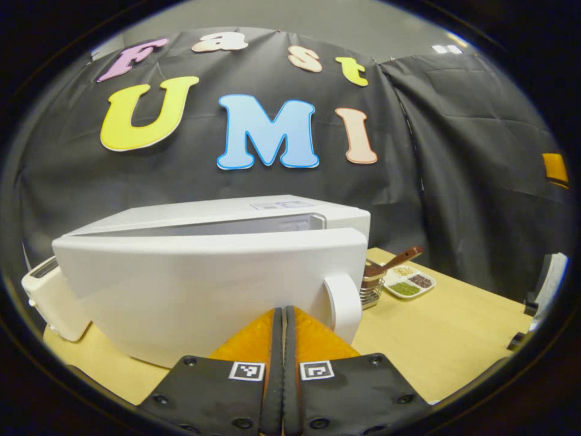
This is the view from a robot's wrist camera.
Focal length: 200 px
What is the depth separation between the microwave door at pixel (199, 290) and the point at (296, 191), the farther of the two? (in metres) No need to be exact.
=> approximately 0.53 meters
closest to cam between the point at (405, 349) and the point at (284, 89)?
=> the point at (405, 349)
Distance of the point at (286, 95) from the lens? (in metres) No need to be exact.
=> approximately 0.62 meters
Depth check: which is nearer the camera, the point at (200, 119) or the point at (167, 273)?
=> the point at (167, 273)
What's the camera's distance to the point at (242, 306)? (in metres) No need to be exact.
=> approximately 0.14 meters
